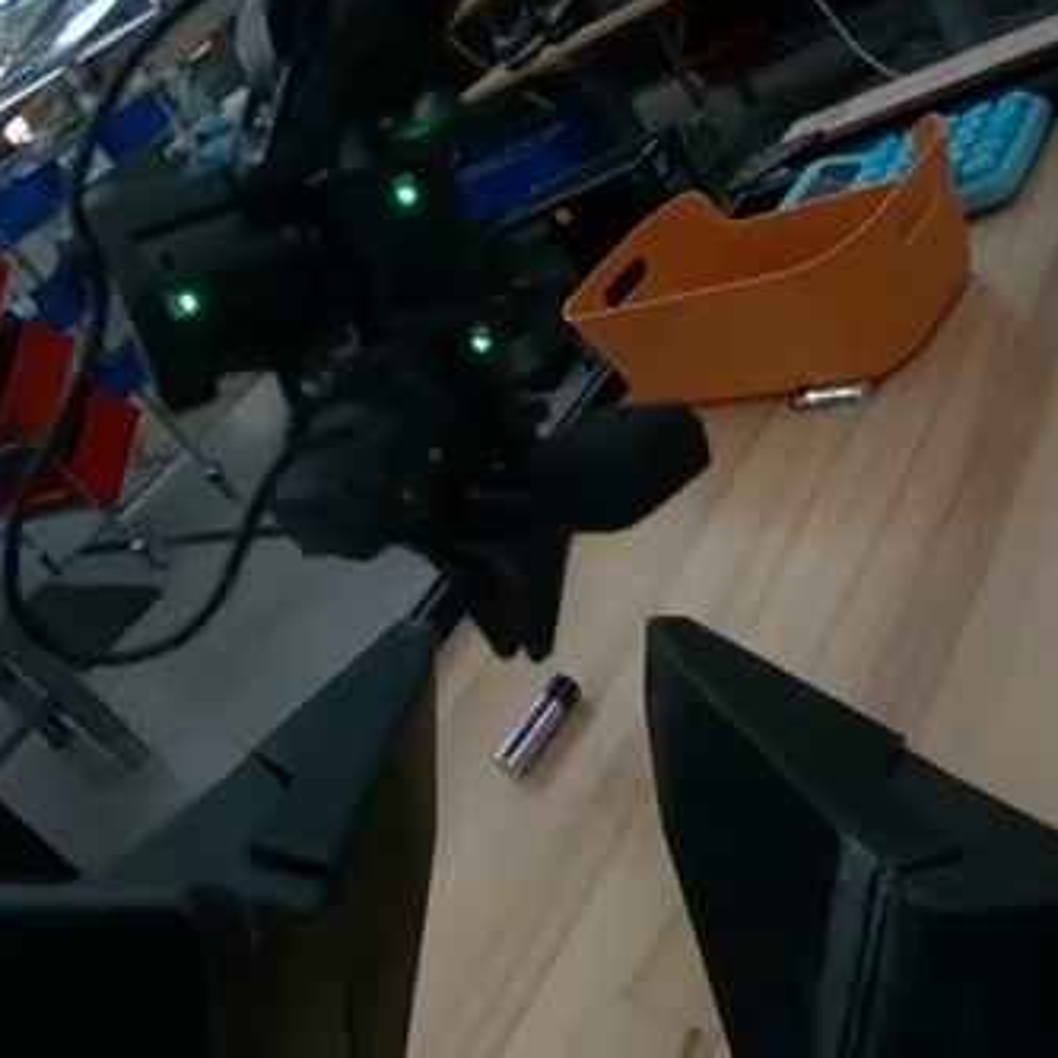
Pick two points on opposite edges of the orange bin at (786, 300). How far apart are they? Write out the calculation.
Physical span ≈ 19.9 cm
Opposite edges: (595, 345), (965, 229)
Span in pixels = √((965 − 595)² + (345 − 229)²) = 388 px
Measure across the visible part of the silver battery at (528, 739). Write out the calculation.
Physical span ≈ 4.8 cm
Opposite edges: (504, 771), (573, 683)
Span in pixels = √((573 − 504)² + (771 − 683)²) = 112 px
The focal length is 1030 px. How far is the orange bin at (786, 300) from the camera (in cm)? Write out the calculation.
Depth = focal length × physical span / span in pixels = 1030 × 19.9 / 388 = 52.8 cm
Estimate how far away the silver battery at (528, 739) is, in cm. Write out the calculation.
Depth = focal length × physical span / span in pixels = 1030 × 4.8 / 112 = 44.1 cm
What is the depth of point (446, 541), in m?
0.396
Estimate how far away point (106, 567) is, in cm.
396.1
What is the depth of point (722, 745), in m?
0.083
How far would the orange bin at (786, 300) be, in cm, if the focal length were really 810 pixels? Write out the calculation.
Depth = focal length × physical span / span in pixels = 810 × 19.9 / 388 = 41.5 cm
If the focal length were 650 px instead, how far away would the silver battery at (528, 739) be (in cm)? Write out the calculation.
Depth = focal length × physical span / span in pixels = 650 × 4.8 / 112 = 27.9 cm
